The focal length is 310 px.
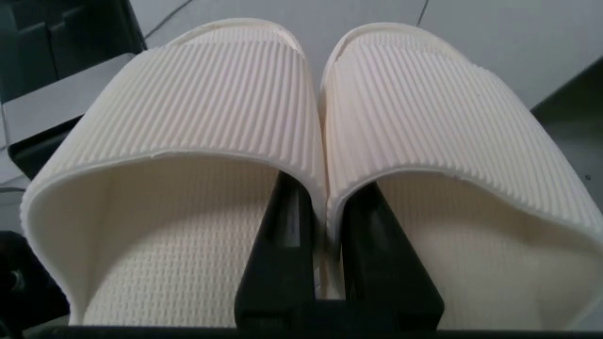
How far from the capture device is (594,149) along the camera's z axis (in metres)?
0.518

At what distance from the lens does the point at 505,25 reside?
0.444 m

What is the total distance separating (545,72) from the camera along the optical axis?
421mm

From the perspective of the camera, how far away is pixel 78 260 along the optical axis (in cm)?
12.0

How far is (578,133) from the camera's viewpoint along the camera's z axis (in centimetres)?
52.9

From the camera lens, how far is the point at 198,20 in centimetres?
90.2

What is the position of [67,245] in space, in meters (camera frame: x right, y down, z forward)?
(-0.088, 0.030, 0.115)

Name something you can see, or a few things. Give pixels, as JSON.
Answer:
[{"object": "cream slippers", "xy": [217, 104]}]

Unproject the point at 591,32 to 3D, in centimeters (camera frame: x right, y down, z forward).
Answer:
(34.0, -15.7, 35.6)

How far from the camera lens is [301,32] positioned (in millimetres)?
831

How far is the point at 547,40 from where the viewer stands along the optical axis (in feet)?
1.308
